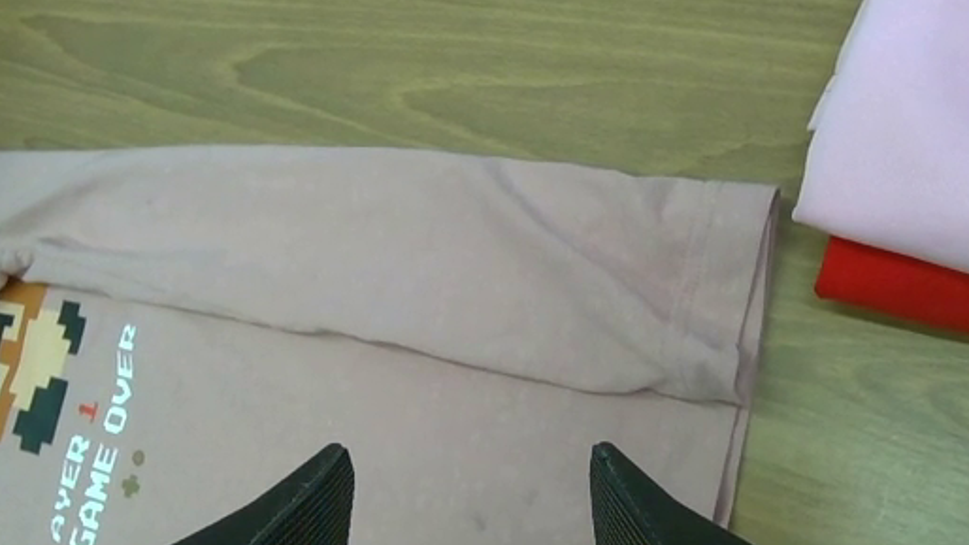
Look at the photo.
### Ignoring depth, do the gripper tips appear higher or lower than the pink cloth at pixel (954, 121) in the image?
lower

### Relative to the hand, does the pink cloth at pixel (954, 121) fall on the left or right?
right

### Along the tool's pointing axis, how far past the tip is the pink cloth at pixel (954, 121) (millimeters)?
103

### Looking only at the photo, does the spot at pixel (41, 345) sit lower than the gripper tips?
no

